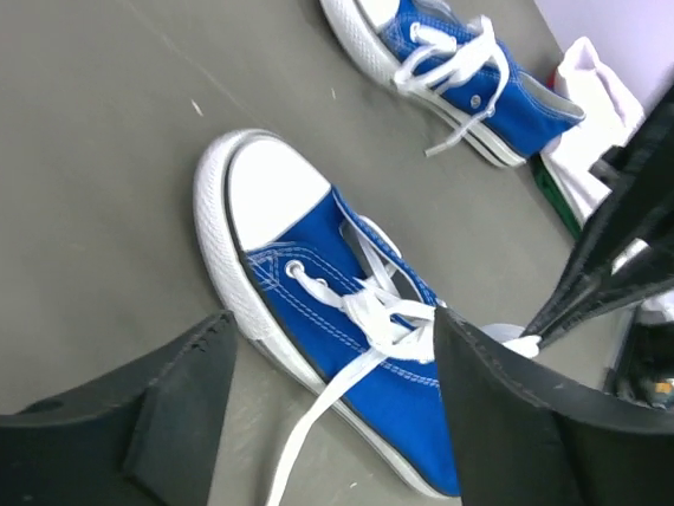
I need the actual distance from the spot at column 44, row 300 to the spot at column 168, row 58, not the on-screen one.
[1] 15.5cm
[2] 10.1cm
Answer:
[1] 15.5cm
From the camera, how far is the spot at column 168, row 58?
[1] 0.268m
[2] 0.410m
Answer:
[1] 0.268m
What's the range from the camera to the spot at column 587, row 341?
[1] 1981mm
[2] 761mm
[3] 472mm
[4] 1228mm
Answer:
[3] 472mm
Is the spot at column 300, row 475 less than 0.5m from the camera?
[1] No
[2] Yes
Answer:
[2] Yes
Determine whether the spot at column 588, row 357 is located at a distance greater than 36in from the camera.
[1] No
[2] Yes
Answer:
[1] No
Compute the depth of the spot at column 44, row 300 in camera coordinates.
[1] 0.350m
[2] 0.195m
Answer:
[2] 0.195m
